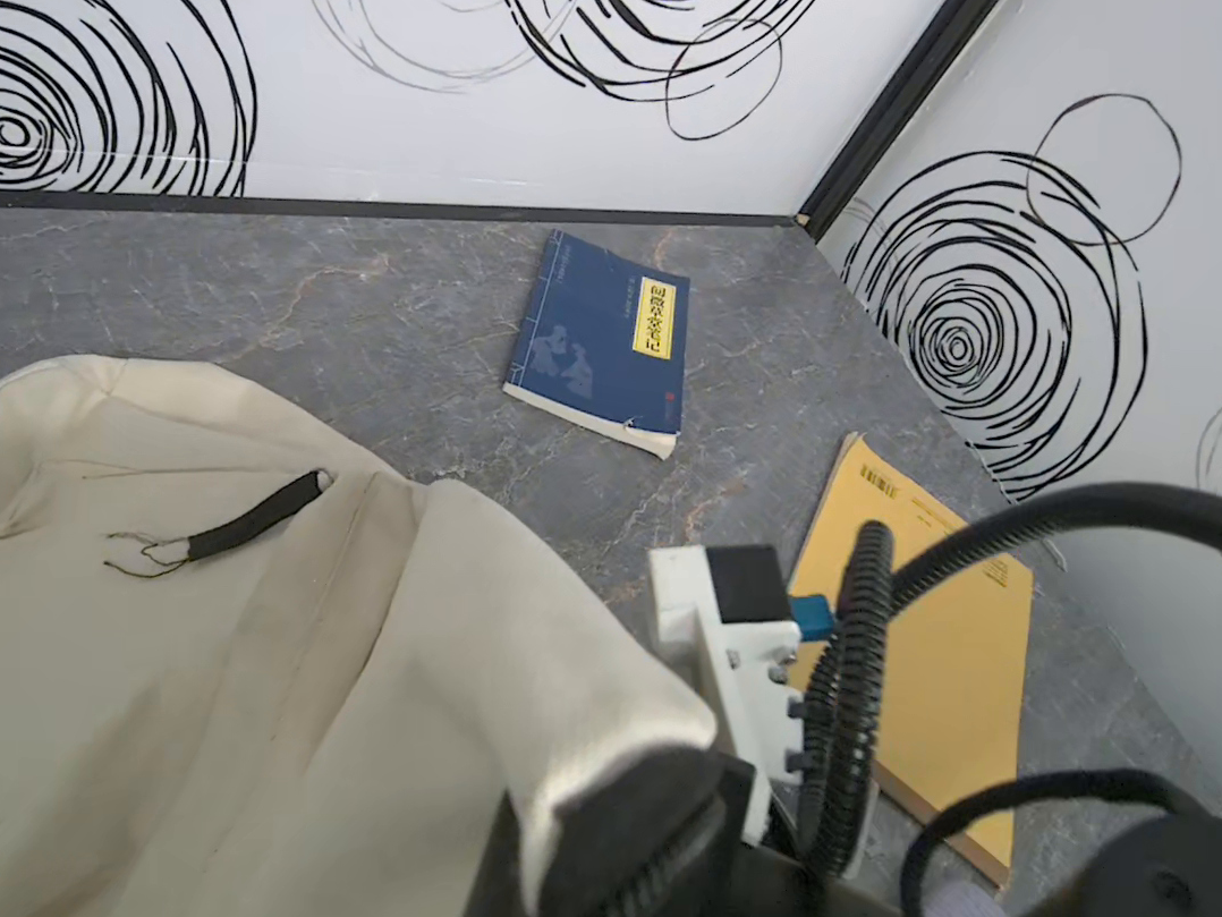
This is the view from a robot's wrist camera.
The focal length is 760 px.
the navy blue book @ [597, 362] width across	13 centimetres
